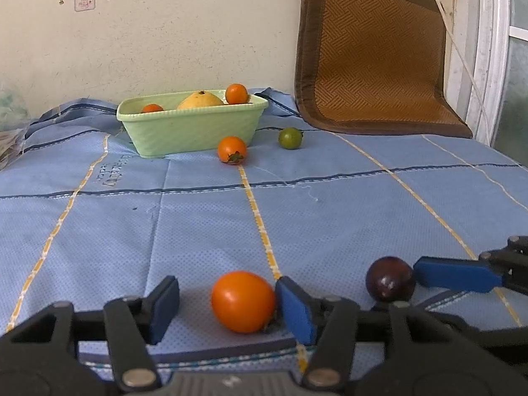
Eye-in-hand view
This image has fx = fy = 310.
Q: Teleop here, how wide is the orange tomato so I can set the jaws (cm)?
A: 2.9 cm.
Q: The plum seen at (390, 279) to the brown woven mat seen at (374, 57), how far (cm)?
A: 49.0 cm.
